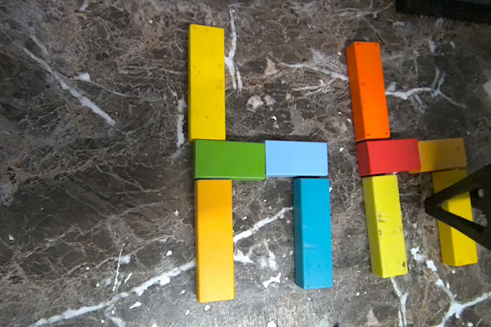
Longest visible extent of the yellow bar at (206,37)?
Answer: 8.9 centimetres
Longest visible extent of the orange bar at (364,52)?
Answer: 9.0 centimetres
need width of the yellow bar at (206,37)
Answer: 3.0 centimetres
I'd like the distance from the camera to the yellow bar at (206,37).
Answer: 22.5 centimetres
